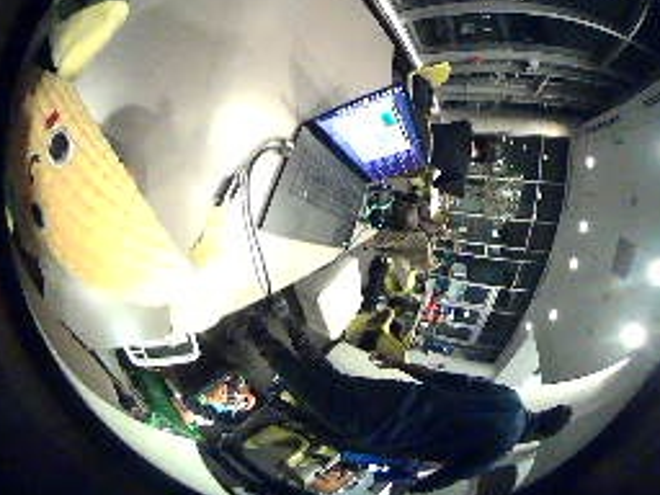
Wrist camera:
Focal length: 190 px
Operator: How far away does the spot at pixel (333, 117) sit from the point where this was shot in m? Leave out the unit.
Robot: 0.34
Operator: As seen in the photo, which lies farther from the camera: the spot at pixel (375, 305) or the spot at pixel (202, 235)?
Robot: spot at pixel (375, 305)
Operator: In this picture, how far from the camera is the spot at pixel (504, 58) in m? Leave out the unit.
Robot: 1.07
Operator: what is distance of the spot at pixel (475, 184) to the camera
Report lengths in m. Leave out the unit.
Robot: 3.99
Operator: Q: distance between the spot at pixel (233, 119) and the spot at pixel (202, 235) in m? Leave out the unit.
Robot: 0.20
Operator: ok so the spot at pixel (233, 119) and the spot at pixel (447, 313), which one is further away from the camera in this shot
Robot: spot at pixel (447, 313)
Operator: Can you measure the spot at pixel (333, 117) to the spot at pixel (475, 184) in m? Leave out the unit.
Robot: 5.36
